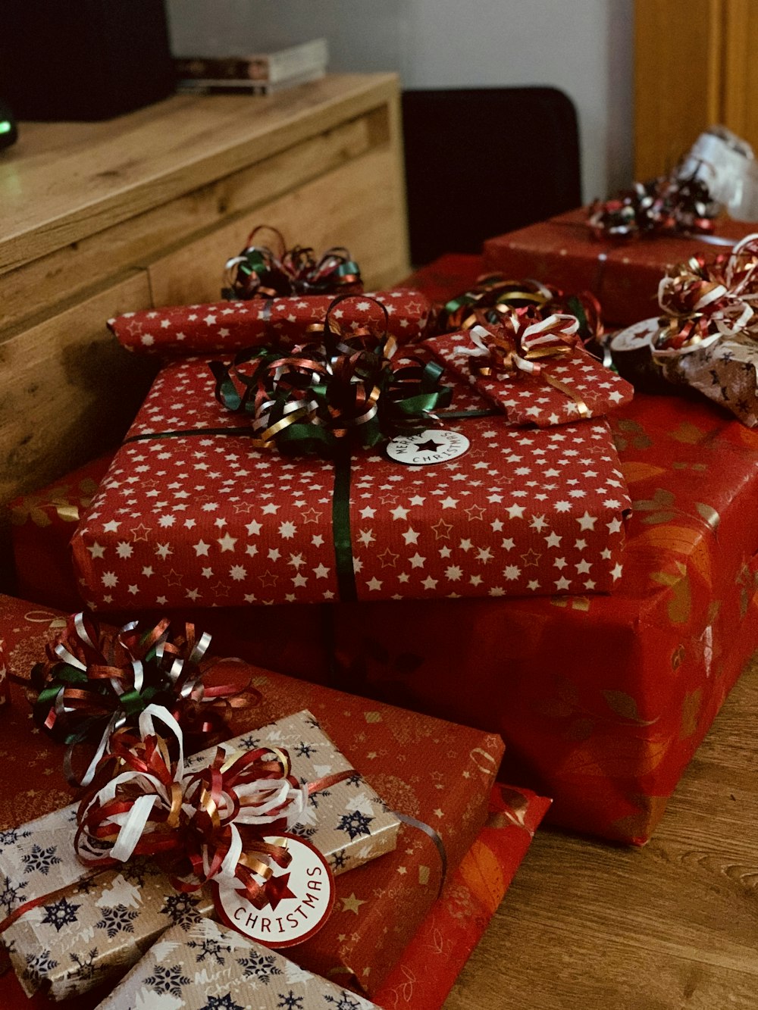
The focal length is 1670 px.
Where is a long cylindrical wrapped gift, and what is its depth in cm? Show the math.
Position in the image: (263, 321)
Edges: (114, 333), (430, 309)
Span in pixels = √((430 - 114)² + (333 - 309)²) = 317 px
Actual span ≈ 22.9 cm
Distance = focal length × actual span / span in pixels = 1670 × 22.9 / 317 = 120.6 cm
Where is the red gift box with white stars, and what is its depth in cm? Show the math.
Position in the image: (302, 512)
Edges: (84, 516), (621, 516)
Span in pixels = 621 - 84 = 537 px
Actual span ≈ 32.9 cm
Distance = focal length × actual span / span in pixels = 1670 × 32.9 / 537 = 102.3 cm
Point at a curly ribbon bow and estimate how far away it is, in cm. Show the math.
Position in the image: (189, 810)
Edges: (86, 796), (300, 820)
Span in pixels = √((300 - 86)² + (820 - 796)²) = 215 px
Actual span ≈ 11.6 cm
Distance = focal length × actual span / span in pixels = 1670 × 11.6 / 215 = 90.1 cm
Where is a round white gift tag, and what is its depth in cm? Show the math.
Position in the image: (285, 897)
Edges: (241, 933), (329, 864)
Span in pixels = √((329 - 241)² + (933 - 864)²) = 112 px
Actual span ≈ 5.9 cm
Distance = focal length × actual span / span in pixels = 1670 × 5.9 / 112 = 88.0 cm
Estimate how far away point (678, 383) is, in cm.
120.6
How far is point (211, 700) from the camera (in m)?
0.99
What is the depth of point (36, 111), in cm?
154.7
